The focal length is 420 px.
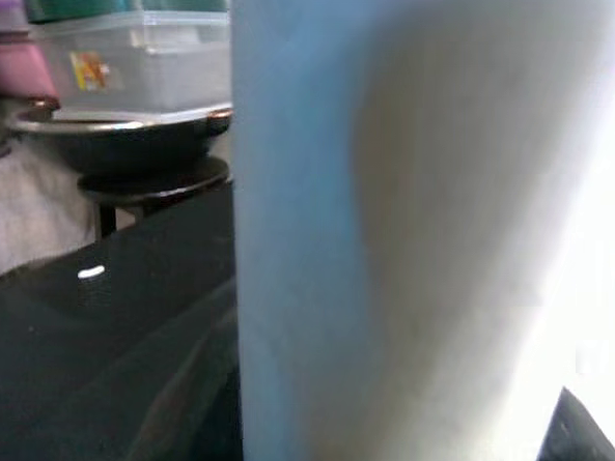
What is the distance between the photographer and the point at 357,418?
2.57 inches

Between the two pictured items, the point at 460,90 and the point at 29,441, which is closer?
the point at 460,90

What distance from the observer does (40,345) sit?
0.249 metres

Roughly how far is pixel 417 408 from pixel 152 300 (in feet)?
0.834

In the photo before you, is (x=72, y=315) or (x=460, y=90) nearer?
(x=460, y=90)

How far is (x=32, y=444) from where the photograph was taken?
19.2 centimetres

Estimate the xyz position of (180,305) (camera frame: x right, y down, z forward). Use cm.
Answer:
(-8.4, 5.0, 28.2)

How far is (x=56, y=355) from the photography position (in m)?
0.241

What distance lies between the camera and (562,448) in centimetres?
6.2

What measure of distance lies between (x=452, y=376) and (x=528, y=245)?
0.022 metres

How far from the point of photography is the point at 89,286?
30.5 centimetres

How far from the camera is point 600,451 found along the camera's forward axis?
0.189 feet

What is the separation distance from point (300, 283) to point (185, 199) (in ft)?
1.431

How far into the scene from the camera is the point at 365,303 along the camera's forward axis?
0.196 feet

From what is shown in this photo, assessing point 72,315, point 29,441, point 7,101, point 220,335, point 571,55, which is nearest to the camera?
point 571,55

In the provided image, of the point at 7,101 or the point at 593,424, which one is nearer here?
the point at 593,424

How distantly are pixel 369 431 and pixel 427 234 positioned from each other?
33 millimetres

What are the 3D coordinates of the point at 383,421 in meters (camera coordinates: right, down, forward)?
(0.012, 0.029, 0.065)

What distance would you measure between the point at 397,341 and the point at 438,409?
13mm

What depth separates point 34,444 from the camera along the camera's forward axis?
192mm

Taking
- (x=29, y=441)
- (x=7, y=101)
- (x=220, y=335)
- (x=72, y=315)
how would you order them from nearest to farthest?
(x=220, y=335)
(x=29, y=441)
(x=72, y=315)
(x=7, y=101)

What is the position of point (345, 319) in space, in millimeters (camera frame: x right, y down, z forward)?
(6, 13, 61)

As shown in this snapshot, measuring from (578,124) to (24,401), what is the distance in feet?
0.842
